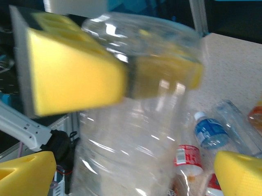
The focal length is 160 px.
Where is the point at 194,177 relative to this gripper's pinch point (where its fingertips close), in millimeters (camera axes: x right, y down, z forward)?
(141, 143, 267)

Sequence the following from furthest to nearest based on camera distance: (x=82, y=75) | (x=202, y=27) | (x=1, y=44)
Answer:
(x=202, y=27), (x=1, y=44), (x=82, y=75)

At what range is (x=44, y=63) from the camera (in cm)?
6.1

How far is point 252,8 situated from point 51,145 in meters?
0.77

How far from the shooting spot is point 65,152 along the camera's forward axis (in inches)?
18.92

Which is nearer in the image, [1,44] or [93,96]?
[93,96]

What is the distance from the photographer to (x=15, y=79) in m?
0.20

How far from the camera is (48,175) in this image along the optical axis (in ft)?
0.29

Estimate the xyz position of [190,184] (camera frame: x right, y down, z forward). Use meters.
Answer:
(0.131, 0.189, 0.354)

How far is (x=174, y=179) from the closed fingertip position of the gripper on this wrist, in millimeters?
320

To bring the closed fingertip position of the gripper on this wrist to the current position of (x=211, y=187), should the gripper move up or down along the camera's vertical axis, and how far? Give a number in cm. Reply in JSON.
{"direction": "down", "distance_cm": 11.5}

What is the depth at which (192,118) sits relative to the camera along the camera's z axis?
1.547 feet

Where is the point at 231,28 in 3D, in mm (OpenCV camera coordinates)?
(412, -296, 656)

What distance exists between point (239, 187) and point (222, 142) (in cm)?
31.4

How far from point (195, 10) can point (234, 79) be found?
1.391ft

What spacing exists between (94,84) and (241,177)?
0.252 ft

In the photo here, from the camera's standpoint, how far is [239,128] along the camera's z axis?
0.35 m

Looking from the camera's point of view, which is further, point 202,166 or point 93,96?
point 202,166

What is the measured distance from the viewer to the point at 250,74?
1.615 ft

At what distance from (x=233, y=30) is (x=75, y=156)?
772mm

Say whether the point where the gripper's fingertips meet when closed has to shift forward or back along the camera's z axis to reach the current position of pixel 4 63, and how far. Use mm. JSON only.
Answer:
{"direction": "forward", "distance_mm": 104}

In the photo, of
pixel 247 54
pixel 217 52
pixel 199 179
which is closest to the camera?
pixel 199 179

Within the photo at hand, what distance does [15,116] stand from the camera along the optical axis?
1.326 feet

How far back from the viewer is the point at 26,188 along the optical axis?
70mm

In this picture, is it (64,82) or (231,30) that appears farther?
(231,30)

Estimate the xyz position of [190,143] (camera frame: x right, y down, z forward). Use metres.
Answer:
(0.155, 0.117, 0.421)

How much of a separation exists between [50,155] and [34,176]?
0.59 inches
